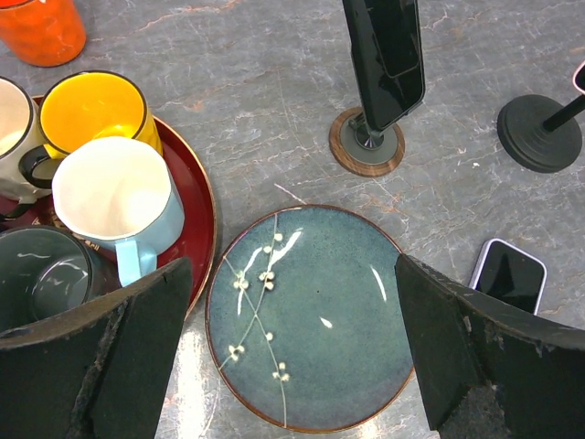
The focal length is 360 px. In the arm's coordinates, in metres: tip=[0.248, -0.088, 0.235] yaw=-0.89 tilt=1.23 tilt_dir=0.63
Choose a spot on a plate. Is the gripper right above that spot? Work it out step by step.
Plate: pixel (307, 340)
Where the gripper would land: (267, 314)
Offset right in the image ≈ 0.040 m
Offset up in the image ≈ -0.024 m
Image right, in the arm's axes = (cos(yaw), sin(yaw)) = (cos(-0.89), sin(-0.89)) = (0.629, -0.777)
Image up, in the arm's axes = (-sin(yaw), cos(yaw)) = (0.777, 0.629)
Move = offset right · image right + offset up · image up = 0.040 · (0.629, -0.777) + (-0.024) · (0.777, 0.629) = (0.007, -0.046) m
Target = tip + move = (0.248, -0.088) + (0.007, -0.046) = (0.255, -0.134) m
Length of the move = √(0.007² + (-0.046)²) = 0.047 m
Lined up (within 0.02 m)? 0.047 ≥ 0.02, so no
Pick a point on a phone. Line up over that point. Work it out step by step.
Phone: pixel (508, 273)
Where the gripper would land: (267, 314)
Offset right in the image ≈ 0.267 m
Offset up in the image ≈ 0.046 m
Image right, in the arm's axes = (cos(yaw), sin(yaw)) = (cos(-0.89), sin(-0.89)) = (0.629, -0.777)
Image up, in the arm's axes = (-sin(yaw), cos(yaw)) = (0.777, 0.629)
Move = offset right · image right + offset up · image up = 0.267 · (0.629, -0.777) + 0.046 · (0.777, 0.629) = (0.204, -0.179) m
Target = tip + move = (0.248, -0.088) + (0.204, -0.179) = (0.452, -0.267) m
Length of the move = √(0.204² + (-0.179)²) = 0.271 m
Lined up to begin with (within 0.02 m)? 0.271 ≥ 0.02, so no
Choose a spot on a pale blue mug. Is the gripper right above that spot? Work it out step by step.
Pale blue mug: pixel (116, 198)
Where the gripper would land: (267, 314)
Offset right in the image ≈ -0.116 m
Offset up in the image ≈ 0.071 m
Image right, in the arm's axes = (cos(yaw), sin(yaw)) = (cos(-0.89), sin(-0.89)) = (0.629, -0.777)
Image up, in the arm's axes = (-sin(yaw), cos(yaw)) = (0.777, 0.629)
Move = offset right · image right + offset up · image up = -0.116 · (0.629, -0.777) + 0.071 · (0.777, 0.629) = (-0.018, 0.135) m
Target = tip + move = (0.248, -0.088) + (-0.018, 0.135) = (0.230, 0.047) m
Length of the move = √((-0.018)² + 0.135²) = 0.136 m
Lined up (within 0.02 m)? 0.136 ≥ 0.02, so no
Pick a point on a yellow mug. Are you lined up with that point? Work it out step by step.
Yellow mug: pixel (94, 104)
Where the gripper would land: (267, 314)
Offset right in the image ≈ -0.169 m
Offset up in the image ≈ 0.183 m
Image right, in the arm's axes = (cos(yaw), sin(yaw)) = (cos(-0.89), sin(-0.89)) = (0.629, -0.777)
Image up, in the arm's axes = (-sin(yaw), cos(yaw)) = (0.777, 0.629)
Move = offset right · image right + offset up · image up = -0.169 · (0.629, -0.777) + 0.183 · (0.777, 0.629) = (0.036, 0.246) m
Target = tip + move = (0.248, -0.088) + (0.036, 0.246) = (0.284, 0.158) m
Length of the move = √(0.036² + 0.246²) = 0.249 m
Lined up (within 0.02 m)? 0.249 ≥ 0.02, so no
